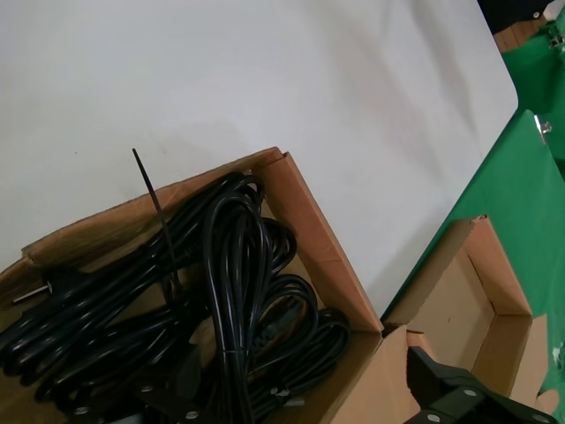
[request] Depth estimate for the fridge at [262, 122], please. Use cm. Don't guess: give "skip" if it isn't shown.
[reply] skip
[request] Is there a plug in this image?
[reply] yes
